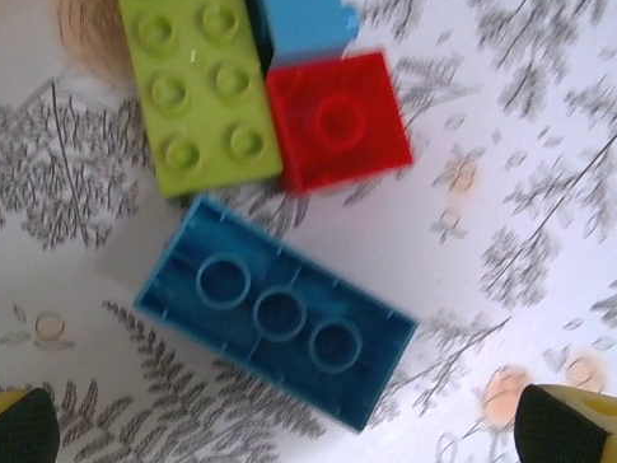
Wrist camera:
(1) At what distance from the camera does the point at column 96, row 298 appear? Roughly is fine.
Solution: 13 cm
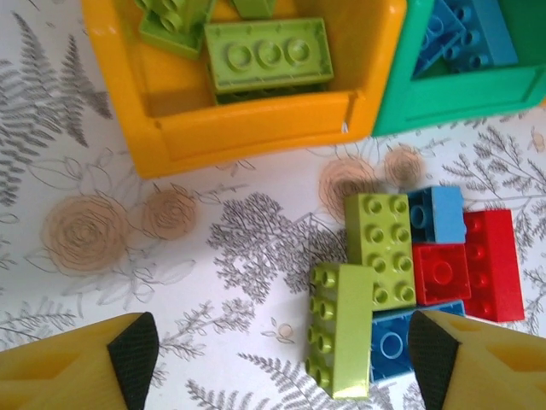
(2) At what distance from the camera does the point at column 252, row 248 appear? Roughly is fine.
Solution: 19 cm
